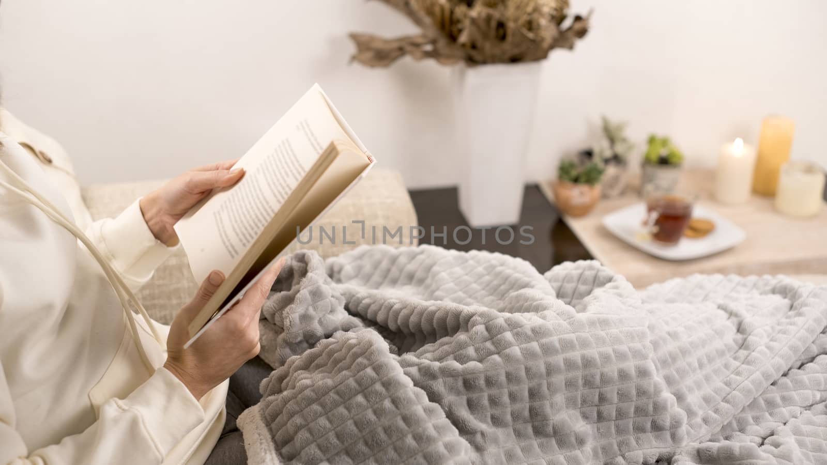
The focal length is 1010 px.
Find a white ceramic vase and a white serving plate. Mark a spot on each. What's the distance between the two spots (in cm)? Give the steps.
White ceramic vase: at (494, 137), depth ≈ 166.6 cm
White serving plate: at (684, 246), depth ≈ 163.5 cm
Gap across the image ≈ 35.5 cm
Depth gap = 166.6 − 163.5 = 3.1 cm
Total distance = √(gap across the image² + depth gap²) = √(35.5² + 3.1²) = 35.6 cm
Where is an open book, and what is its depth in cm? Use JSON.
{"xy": [272, 199], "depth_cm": 83.5}
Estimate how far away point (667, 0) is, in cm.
174.5
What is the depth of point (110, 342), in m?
0.950
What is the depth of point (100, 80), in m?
1.623
